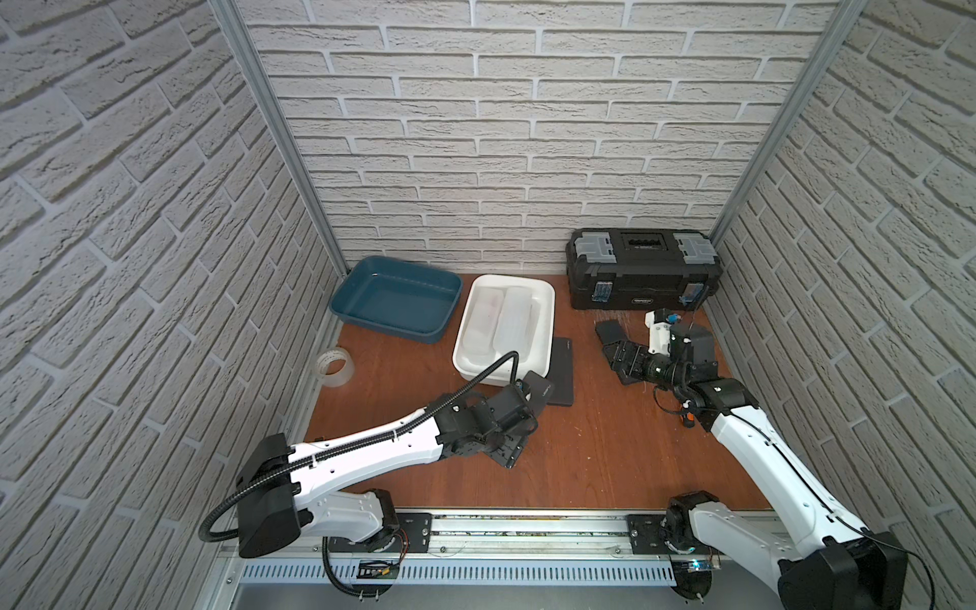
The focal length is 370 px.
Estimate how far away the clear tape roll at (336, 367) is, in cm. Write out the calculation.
Opposite edges: (336, 346), (336, 388)
Actual size: about 11.0 cm
Apparent size = 388 - 346 = 42 px
Depth = focal length * actual size / apparent size = 370 * 11.0 / 42 = 96.9 cm
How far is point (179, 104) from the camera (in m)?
0.616
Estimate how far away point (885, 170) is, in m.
0.643
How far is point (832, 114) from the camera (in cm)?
75.5
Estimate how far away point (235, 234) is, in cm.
75.6
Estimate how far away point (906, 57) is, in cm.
61.4
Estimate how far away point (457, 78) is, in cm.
81.9
